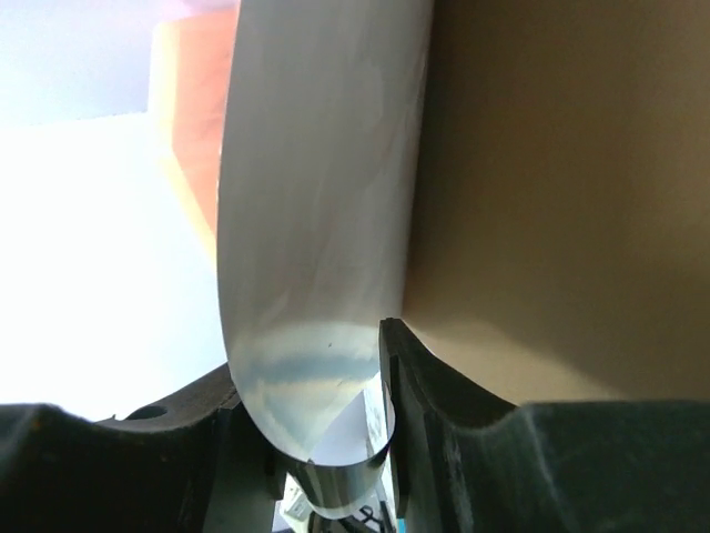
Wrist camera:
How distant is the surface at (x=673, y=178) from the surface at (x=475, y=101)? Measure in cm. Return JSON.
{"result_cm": 10.3}
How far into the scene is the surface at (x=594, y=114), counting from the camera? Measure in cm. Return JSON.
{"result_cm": 11.4}
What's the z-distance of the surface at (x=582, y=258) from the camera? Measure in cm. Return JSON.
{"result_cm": 12.6}
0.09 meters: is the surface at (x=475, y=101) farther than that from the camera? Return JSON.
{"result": true}
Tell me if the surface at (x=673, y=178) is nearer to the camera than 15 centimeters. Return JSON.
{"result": true}
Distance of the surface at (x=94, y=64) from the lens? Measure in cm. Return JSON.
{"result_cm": 63.1}
